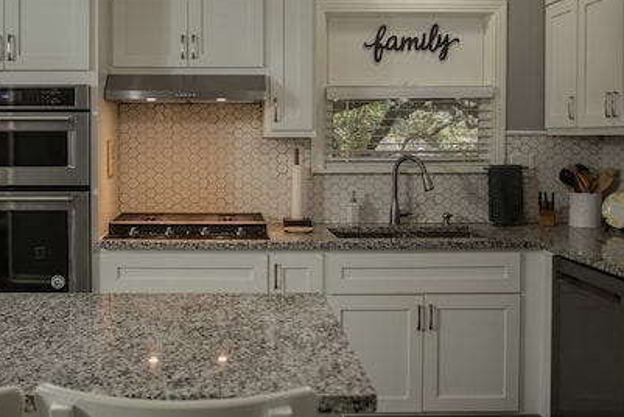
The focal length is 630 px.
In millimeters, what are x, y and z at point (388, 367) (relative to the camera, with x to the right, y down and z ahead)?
(348, 743, 3049)

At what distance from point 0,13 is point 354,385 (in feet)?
8.20

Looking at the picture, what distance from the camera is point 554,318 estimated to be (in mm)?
2995

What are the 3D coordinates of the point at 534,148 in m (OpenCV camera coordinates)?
(1.25, -0.34, 3.70)

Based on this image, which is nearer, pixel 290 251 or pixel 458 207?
pixel 290 251

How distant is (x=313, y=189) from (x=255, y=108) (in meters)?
0.56

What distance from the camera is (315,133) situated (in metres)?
3.25

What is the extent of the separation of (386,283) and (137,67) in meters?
1.62

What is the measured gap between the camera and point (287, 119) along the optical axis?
320cm

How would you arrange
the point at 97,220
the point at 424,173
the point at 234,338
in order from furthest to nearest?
1. the point at 424,173
2. the point at 97,220
3. the point at 234,338

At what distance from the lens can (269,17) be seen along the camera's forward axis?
10.2ft

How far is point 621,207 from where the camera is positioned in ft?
10.9

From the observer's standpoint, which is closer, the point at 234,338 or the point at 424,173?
the point at 234,338

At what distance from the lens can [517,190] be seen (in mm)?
3583

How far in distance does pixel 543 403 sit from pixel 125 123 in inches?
98.9

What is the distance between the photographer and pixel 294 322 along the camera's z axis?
1621 millimetres

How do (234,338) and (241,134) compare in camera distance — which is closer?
(234,338)

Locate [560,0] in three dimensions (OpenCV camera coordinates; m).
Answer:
(1.31, -1.10, 3.44)

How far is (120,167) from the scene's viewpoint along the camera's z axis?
11.1 feet

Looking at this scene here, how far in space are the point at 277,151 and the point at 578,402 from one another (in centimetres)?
184

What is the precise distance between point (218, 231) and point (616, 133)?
190 cm

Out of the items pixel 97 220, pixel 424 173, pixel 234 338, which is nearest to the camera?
pixel 234 338

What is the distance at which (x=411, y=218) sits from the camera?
11.9 ft
